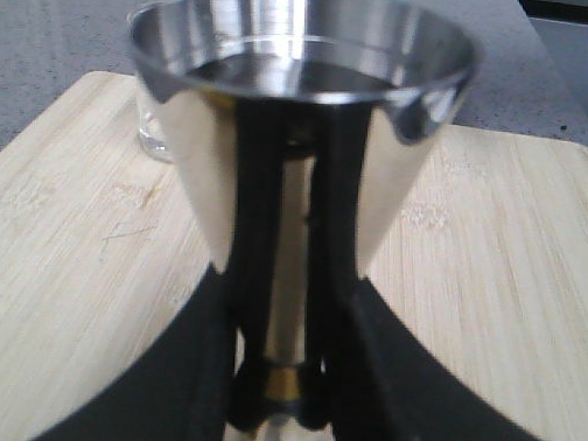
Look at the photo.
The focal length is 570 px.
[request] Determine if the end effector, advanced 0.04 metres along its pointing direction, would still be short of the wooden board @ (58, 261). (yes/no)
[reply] Yes
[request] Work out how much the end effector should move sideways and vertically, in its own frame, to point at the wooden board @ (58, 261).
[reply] The sideways and vertical offset from the gripper's axis to the wooden board @ (58, 261) is 0.079 metres to the left and 0.041 metres down.
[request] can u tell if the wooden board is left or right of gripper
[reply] To bring the tool in line with the wooden board, nudge it left.
